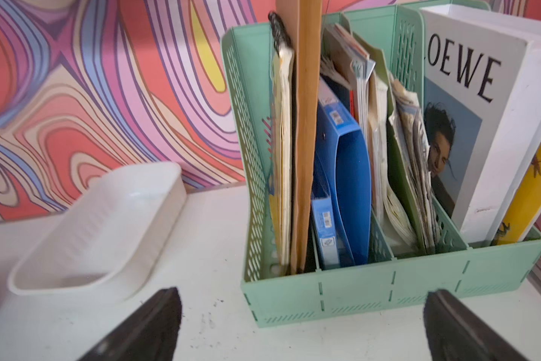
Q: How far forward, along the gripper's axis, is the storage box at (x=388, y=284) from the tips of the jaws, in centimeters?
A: 13.8
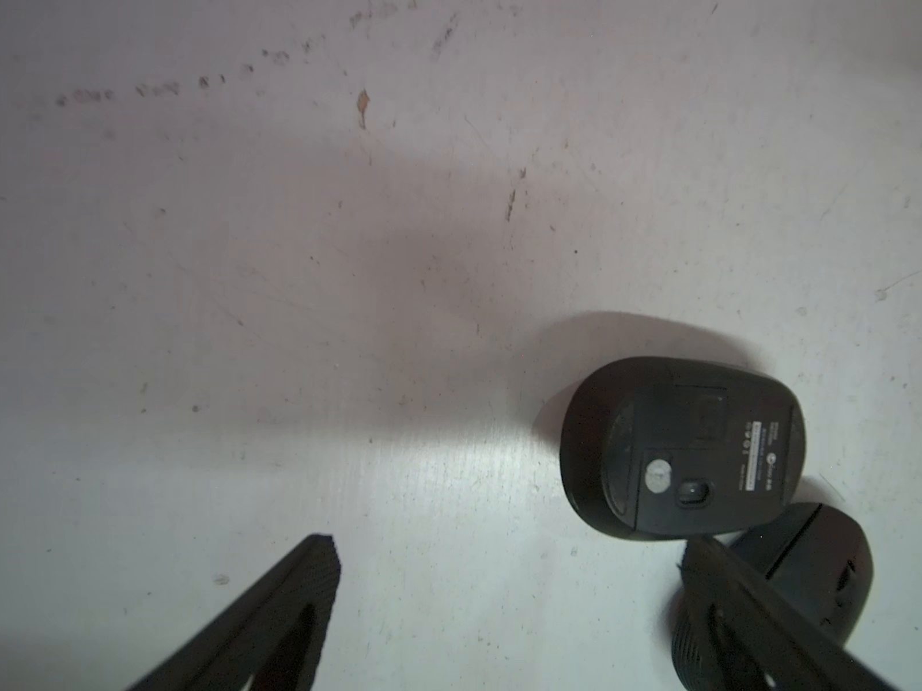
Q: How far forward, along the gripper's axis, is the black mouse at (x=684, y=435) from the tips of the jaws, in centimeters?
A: 4.0
